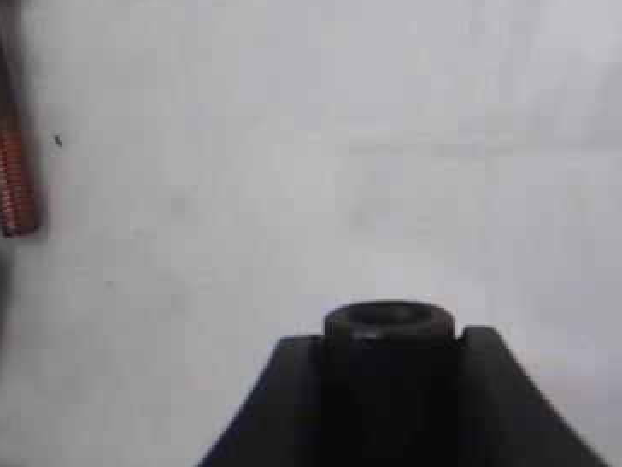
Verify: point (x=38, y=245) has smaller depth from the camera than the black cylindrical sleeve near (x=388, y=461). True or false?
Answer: false
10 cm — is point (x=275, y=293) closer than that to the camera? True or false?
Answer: false
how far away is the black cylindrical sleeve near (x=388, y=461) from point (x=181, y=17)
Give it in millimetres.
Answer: I'd say 141 mm.
